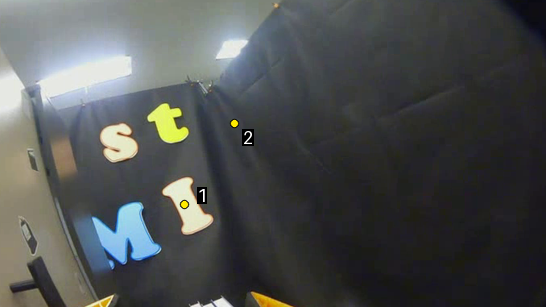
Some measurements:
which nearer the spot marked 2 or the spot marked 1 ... spot marked 1
